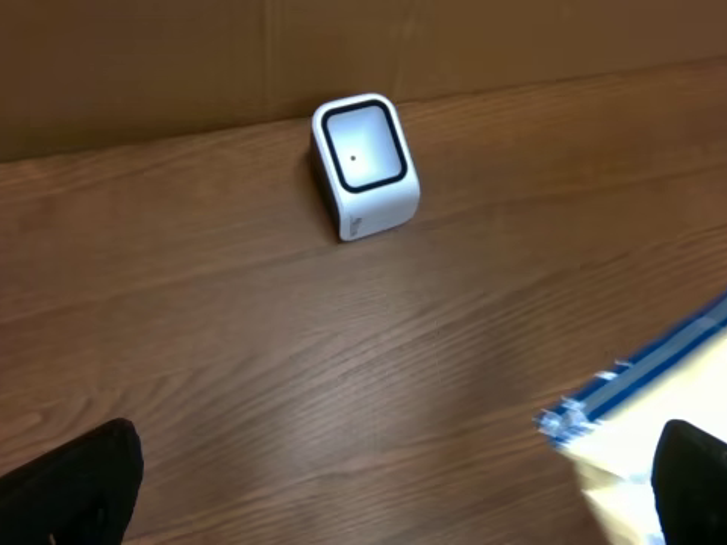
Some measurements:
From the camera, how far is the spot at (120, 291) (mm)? 482 millimeters
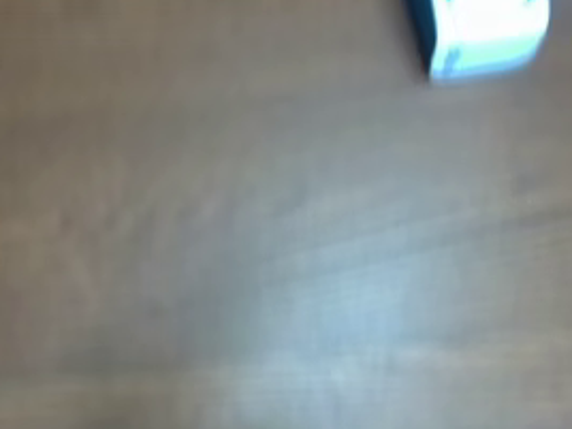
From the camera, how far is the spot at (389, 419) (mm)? 500 millimeters
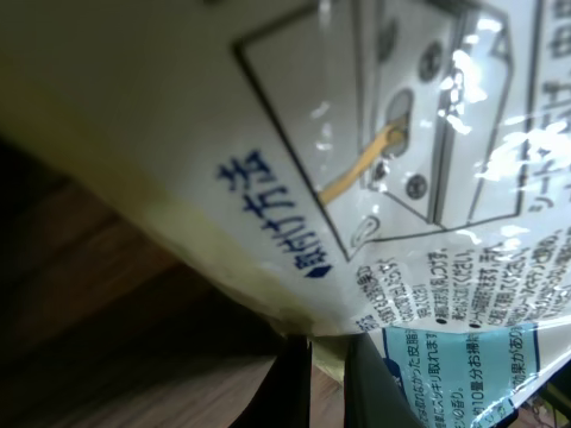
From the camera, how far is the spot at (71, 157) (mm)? 42 millimeters
